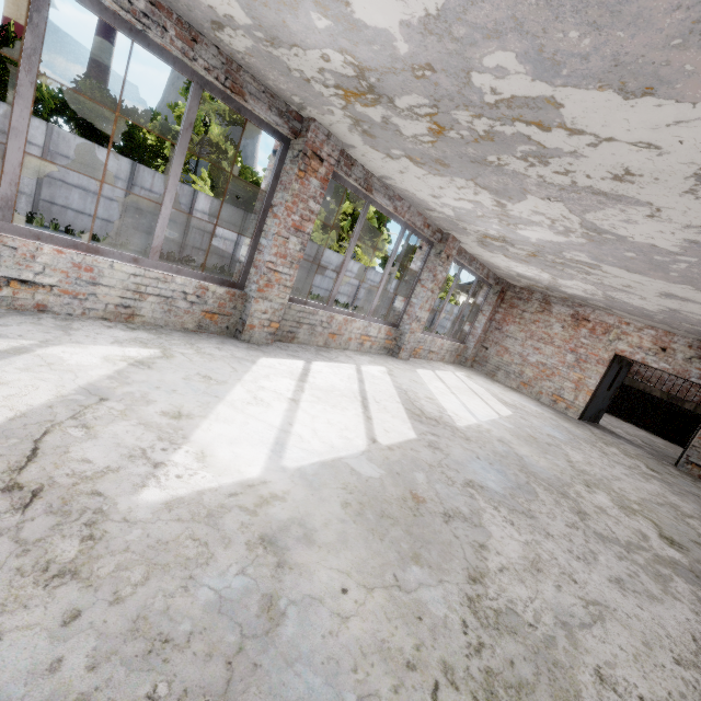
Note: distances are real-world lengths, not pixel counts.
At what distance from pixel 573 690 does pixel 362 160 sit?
609 cm

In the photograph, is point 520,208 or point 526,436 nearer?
point 520,208

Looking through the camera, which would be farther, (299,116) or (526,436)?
(526,436)

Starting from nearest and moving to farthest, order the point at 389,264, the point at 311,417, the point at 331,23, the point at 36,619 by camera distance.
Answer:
1. the point at 36,619
2. the point at 331,23
3. the point at 311,417
4. the point at 389,264

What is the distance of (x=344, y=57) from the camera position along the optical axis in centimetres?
303

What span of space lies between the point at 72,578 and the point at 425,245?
27.5 ft

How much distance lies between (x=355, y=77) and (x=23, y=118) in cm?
295

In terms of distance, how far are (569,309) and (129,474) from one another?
39.9 feet

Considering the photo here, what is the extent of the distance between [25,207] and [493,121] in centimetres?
1788

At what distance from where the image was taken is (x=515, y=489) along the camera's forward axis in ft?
12.9

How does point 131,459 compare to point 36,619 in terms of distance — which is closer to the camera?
point 36,619

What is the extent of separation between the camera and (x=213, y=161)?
19188 mm

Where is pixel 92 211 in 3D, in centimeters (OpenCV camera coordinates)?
(-1117, -600, 1518)

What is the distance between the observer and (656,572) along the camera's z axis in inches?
131

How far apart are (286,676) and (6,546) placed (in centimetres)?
126

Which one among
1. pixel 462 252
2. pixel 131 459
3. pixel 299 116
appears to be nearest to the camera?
pixel 131 459

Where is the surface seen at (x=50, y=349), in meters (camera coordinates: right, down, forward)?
(-2.56, 0.00, 3.00)

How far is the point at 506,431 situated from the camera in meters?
6.16

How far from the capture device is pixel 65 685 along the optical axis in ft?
3.67

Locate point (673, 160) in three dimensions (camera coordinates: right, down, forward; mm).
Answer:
(2461, -1450, 2674)

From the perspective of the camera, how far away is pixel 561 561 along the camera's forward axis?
289 cm

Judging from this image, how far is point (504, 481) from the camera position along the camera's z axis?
4.01m

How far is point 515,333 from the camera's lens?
1184cm
